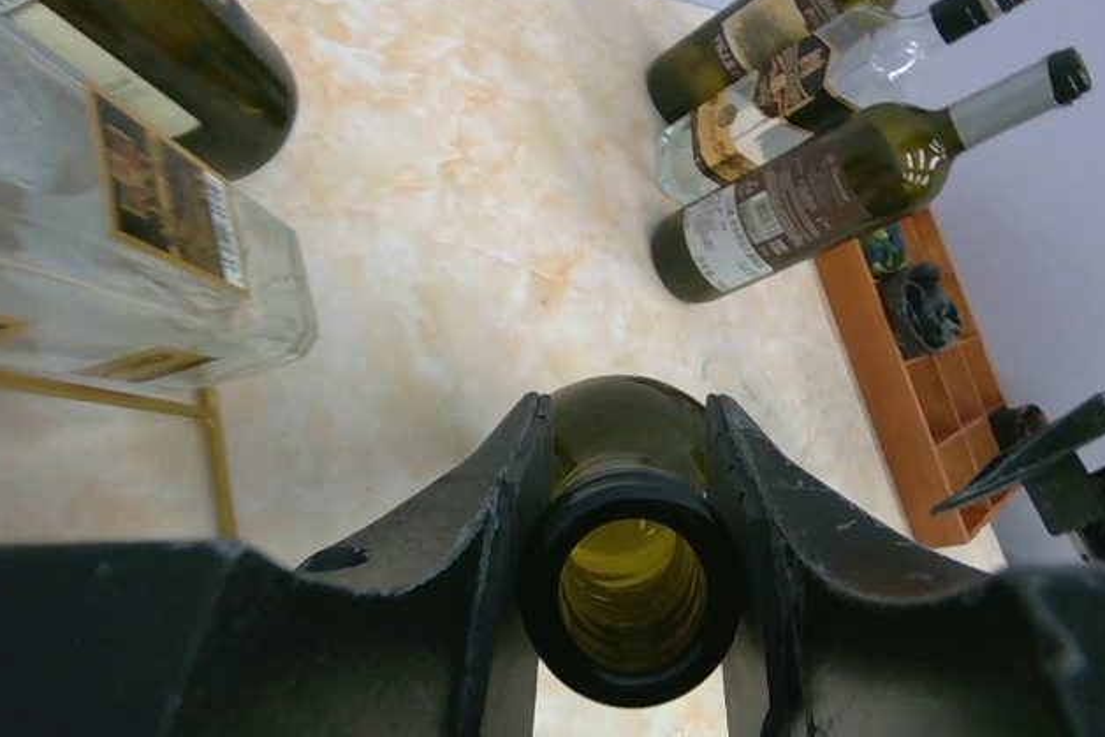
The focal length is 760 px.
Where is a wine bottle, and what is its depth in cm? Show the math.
Location: (864, 175)
Edge pixels: (660, 275), (1083, 64)
Span in pixels = sqrt((1083 - 660)**2 + (275 - 64)**2) = 473 px
Real span ~ 29.1 cm
Distance = focal length * real span / span in pixels = 760 * 29.1 / 473 = 46.8 cm
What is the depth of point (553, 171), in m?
0.52
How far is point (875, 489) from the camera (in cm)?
70.2
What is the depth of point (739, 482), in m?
0.10
